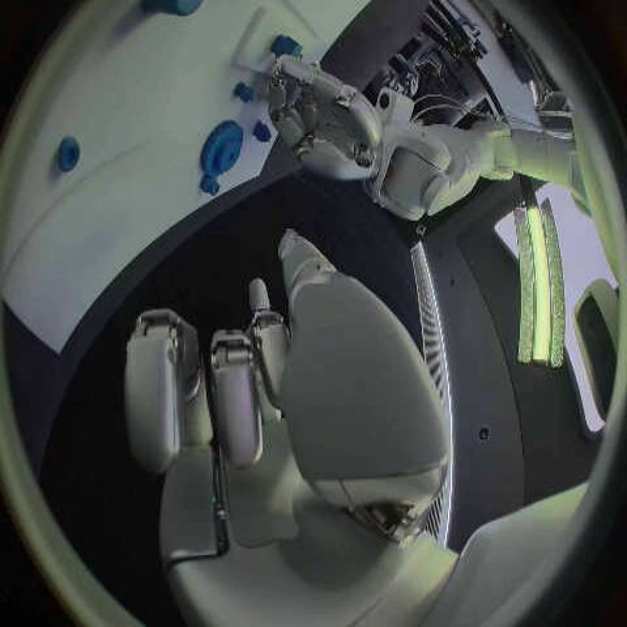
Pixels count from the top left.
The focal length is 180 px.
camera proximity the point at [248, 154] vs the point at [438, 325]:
point at [248, 154]
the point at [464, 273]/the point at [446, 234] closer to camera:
point at [464, 273]
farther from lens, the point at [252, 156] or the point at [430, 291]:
point at [430, 291]
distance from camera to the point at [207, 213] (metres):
0.3
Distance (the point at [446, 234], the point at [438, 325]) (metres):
1.2
